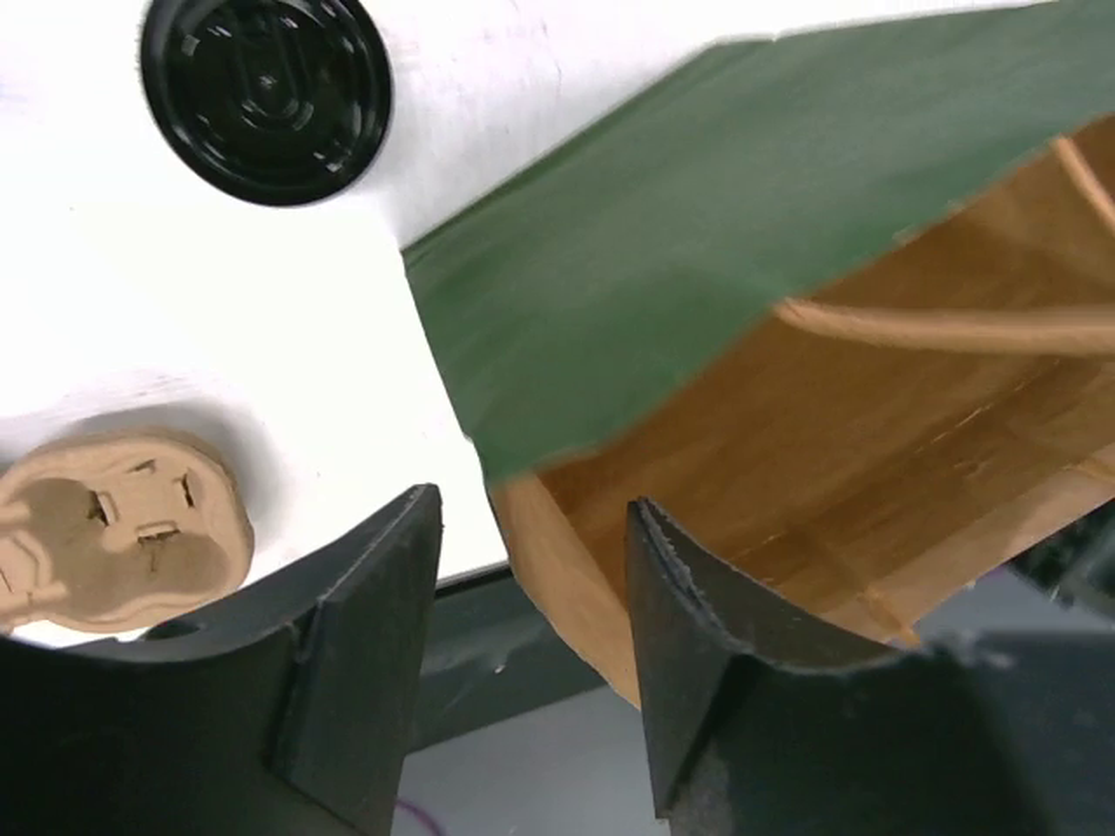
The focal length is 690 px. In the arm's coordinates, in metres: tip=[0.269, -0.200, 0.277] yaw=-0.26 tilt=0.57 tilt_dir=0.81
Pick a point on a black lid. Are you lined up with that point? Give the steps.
Black lid: at (269, 91)
Spot straight below the gripper: (414, 286)
Gap right in the image ≈ -0.057 m
Gap up in the image ≈ 0.093 m
Image right, in the arm's axes = (cos(yaw), sin(yaw)) = (cos(-0.26), sin(-0.26)) = (0.966, -0.257)
Image up, in the arm's axes = (-sin(yaw), cos(yaw)) = (0.257, 0.966)
Move = gap right × image right + gap up × image up = -0.057 × (0.966, -0.257) + 0.093 × (0.257, 0.966) = (-0.031, 0.104) m
Goal = tip + move = (0.269, -0.200) + (-0.031, 0.104) = (0.238, -0.096) m
Length of the move = √((-0.031)² + 0.104²) = 0.109 m
Lined up (within 0.02 m)? 0.109 ≥ 0.02, so no
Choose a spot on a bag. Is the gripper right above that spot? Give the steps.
Bag: at (868, 443)
Spot straight below the gripper: (414, 286)
Gap right in the image ≈ 0.149 m
Gap up in the image ≈ -0.033 m
Image right, in the arm's axes = (cos(yaw), sin(yaw)) = (cos(-0.26), sin(-0.26)) = (0.966, -0.257)
Image up, in the arm's axes = (-sin(yaw), cos(yaw)) = (0.257, 0.966)
Move = gap right × image right + gap up × image up = 0.149 × (0.966, -0.257) + (-0.033) × (0.257, 0.966) = (0.135, -0.070) m
Goal = tip + move = (0.269, -0.200) + (0.135, -0.070) = (0.404, -0.270) m
Length of the move = √(0.135² + (-0.070)²) = 0.152 m
Lined up (within 0.02 m)? 0.152 ≥ 0.02, so no
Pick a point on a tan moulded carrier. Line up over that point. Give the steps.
Tan moulded carrier: at (126, 530)
Spot straight below the gripper: (414, 286)
Gap right in the image ≈ -0.167 m
Gap up in the image ≈ -0.121 m
Image right, in the arm's axes = (cos(yaw), sin(yaw)) = (cos(-0.26), sin(-0.26)) = (0.966, -0.257)
Image up, in the arm's axes = (-sin(yaw), cos(yaw)) = (0.257, 0.966)
Move = gap right × image right + gap up × image up = -0.167 × (0.966, -0.257) + (-0.121) × (0.257, 0.966) = (-0.192, -0.074) m
Goal = tip + move = (0.269, -0.200) + (-0.192, -0.074) = (0.077, -0.274) m
Length of the move = √((-0.192)² + (-0.074)²) = 0.206 m
Lined up before the move (within 0.02 m)? 0.206 ≥ 0.02, so no
